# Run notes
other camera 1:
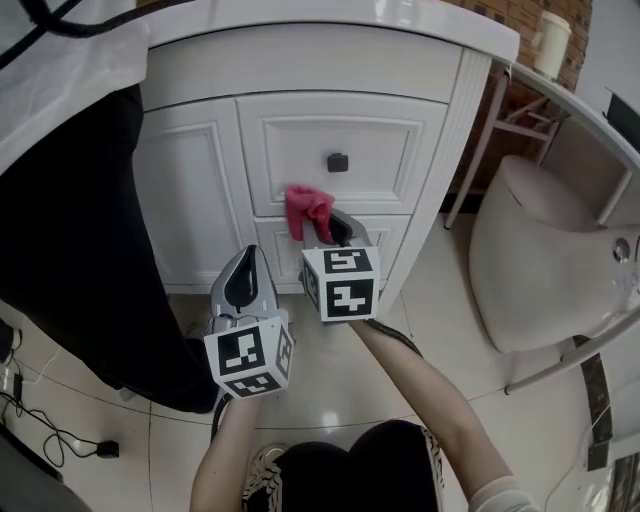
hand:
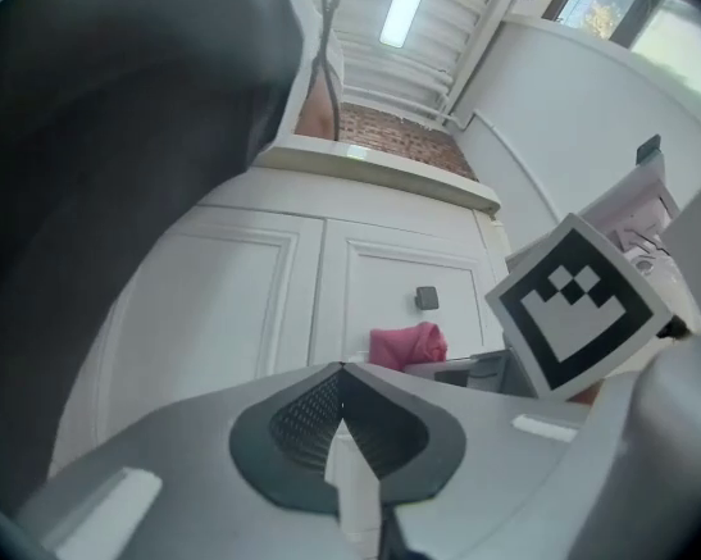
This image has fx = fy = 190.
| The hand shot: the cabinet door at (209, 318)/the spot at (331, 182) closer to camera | The cabinet door at (209, 318). |
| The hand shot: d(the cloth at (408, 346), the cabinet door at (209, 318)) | 20.6 centimeters. |
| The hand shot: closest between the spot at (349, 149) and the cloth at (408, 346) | The cloth at (408, 346). |
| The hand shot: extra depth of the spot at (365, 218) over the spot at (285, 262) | 5.2 centimeters. |
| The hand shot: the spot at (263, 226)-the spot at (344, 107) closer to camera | The spot at (263, 226). |
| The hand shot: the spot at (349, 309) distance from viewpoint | 21.9 centimeters. |
